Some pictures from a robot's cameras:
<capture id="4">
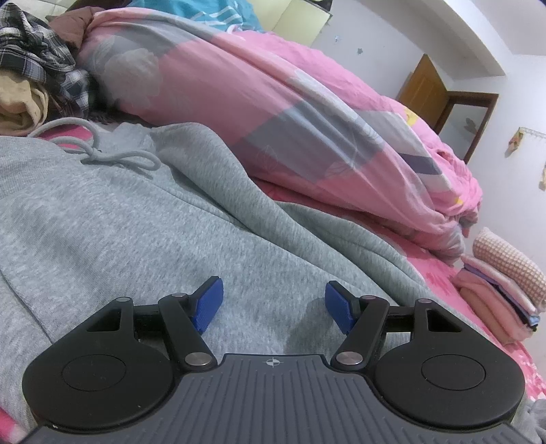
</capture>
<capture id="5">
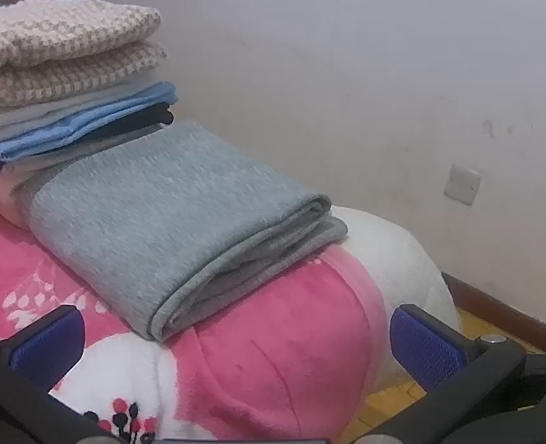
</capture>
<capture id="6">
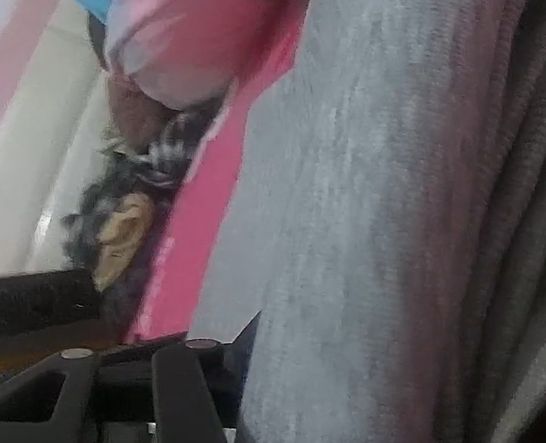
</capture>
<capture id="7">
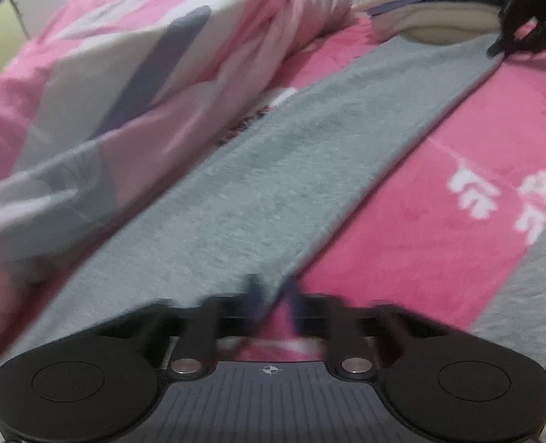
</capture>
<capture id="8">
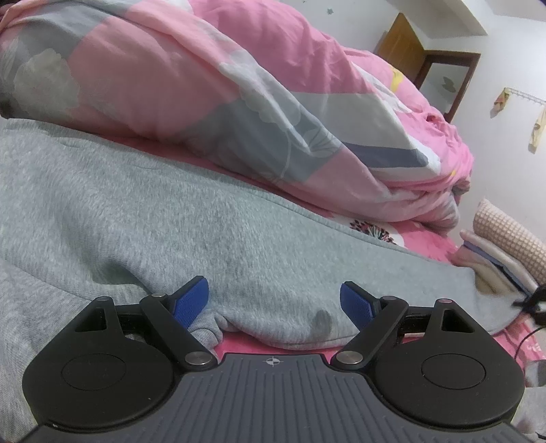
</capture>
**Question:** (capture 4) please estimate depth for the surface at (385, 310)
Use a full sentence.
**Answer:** Seen from the camera, the surface at (385, 310) lies at a depth of 8.8 centimeters.

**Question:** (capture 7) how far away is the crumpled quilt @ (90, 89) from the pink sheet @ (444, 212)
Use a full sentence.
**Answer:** As the crow flies, the pink sheet @ (444, 212) to the crumpled quilt @ (90, 89) is 30.8 centimeters.

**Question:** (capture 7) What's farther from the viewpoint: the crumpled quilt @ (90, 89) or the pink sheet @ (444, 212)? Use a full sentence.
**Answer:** Between the pink sheet @ (444, 212) and the crumpled quilt @ (90, 89), the one that lies farther from the camera is the crumpled quilt.

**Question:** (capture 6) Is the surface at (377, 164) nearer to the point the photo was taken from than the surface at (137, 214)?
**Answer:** yes

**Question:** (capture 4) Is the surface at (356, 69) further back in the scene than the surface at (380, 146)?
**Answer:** yes

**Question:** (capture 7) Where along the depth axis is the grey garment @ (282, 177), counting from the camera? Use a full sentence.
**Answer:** Seen from the camera, the grey garment @ (282, 177) lies at a depth of 23.4 centimeters.

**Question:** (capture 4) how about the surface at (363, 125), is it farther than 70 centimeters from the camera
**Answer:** no

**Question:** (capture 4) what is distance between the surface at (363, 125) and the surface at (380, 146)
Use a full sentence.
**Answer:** Between the surface at (363, 125) and the surface at (380, 146), the distance is 5.0 centimeters.

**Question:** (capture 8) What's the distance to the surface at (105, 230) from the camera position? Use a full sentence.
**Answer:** The surface at (105, 230) lies at roughly 13.7 centimeters from the camera.

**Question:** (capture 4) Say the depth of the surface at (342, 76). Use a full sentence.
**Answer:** Along the camera's viewing axis, the surface at (342, 76) is 39.1 centimeters out.

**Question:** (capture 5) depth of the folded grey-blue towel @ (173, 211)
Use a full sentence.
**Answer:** The range from the camera to the folded grey-blue towel @ (173, 211) is 42.2 centimeters.

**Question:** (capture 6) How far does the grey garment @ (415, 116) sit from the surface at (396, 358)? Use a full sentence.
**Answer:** From the surface at (396, 358) to the grey garment @ (415, 116) it is 3.0 centimeters.

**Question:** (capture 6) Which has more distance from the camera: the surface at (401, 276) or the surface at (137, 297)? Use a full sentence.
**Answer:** Of the surface at (137, 297) and the surface at (401, 276), the one sitting further away is the surface at (137, 297).

